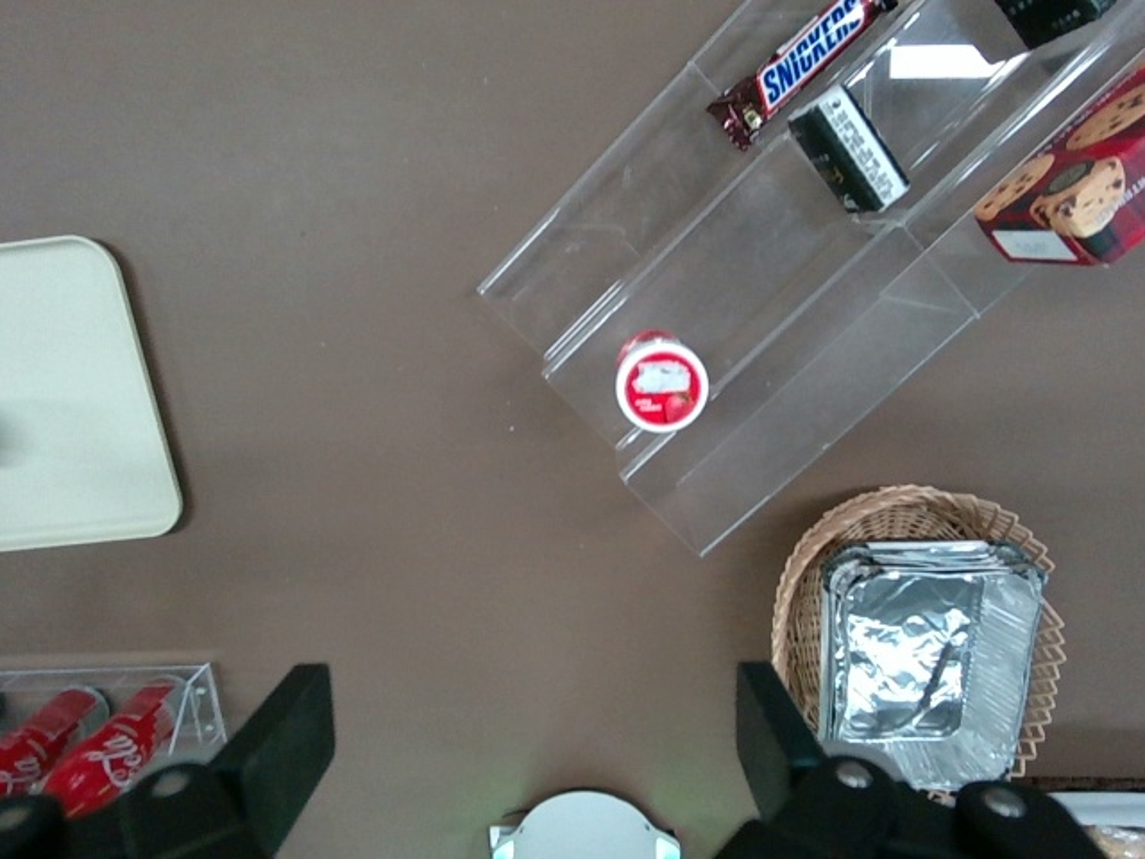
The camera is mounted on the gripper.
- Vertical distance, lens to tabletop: 579 mm
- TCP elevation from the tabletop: 442 mm
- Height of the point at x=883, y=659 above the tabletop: 60 mm
